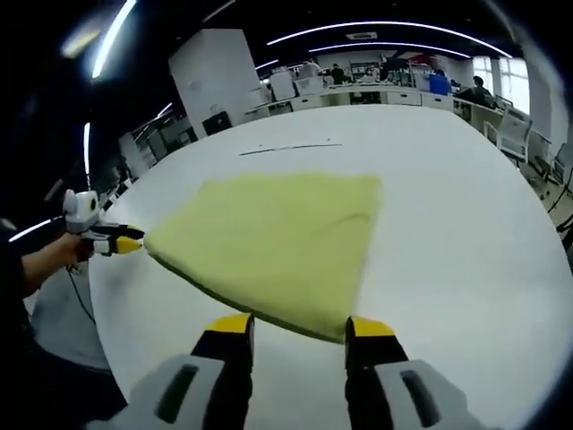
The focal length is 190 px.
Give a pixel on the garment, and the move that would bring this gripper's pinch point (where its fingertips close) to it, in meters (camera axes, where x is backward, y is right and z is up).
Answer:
[277,242], offset (-0.072, -0.030, 0.041)

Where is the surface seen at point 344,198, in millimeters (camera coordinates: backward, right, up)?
(-229, 60, 38)

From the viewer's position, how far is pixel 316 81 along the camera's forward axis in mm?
1734

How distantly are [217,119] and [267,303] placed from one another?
2836 mm

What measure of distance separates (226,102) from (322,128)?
2.64 m

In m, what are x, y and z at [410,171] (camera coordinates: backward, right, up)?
(-0.242, 0.175, 0.088)

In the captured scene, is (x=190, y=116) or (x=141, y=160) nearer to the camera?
(x=190, y=116)

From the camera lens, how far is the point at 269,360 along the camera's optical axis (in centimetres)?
11.5

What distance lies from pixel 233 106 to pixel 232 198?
286.2 cm

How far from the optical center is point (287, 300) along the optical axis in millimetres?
147

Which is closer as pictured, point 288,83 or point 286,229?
point 286,229

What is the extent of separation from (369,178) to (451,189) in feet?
0.41

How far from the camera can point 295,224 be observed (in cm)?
21.3

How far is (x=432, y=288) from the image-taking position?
11.9cm

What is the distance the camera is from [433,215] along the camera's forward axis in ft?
0.56

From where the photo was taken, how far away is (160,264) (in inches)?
9.05

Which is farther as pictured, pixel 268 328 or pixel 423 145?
pixel 423 145

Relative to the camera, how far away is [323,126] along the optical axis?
0.52m
